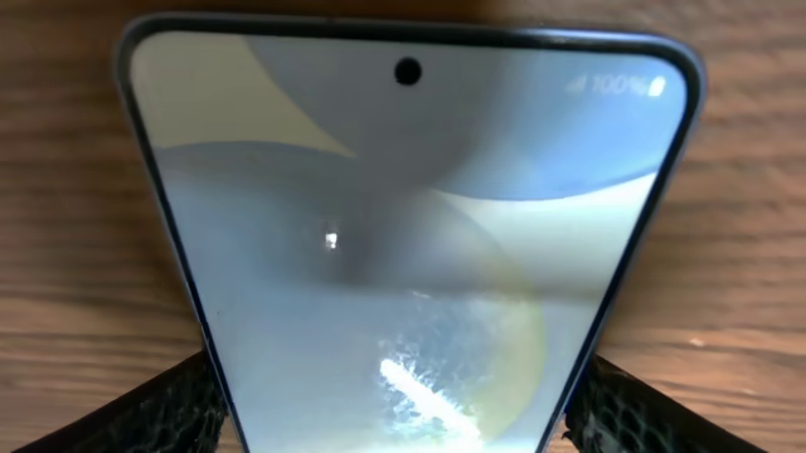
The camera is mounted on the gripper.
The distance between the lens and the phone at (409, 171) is 0.06 metres.
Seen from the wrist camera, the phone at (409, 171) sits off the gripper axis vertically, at 0.05 metres up.
